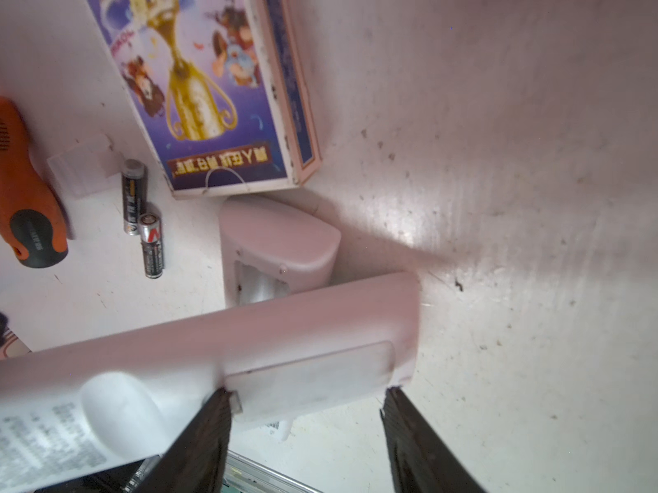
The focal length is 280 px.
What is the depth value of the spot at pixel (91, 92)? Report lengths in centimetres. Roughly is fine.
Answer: around 12 centimetres
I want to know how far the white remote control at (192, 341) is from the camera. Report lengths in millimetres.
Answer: around 86 millimetres
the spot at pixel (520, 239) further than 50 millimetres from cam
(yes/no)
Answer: yes
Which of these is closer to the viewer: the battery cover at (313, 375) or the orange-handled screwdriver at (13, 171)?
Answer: the battery cover
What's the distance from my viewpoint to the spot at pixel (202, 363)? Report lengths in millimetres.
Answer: around 85 millimetres
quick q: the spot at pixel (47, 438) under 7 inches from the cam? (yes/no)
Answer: yes
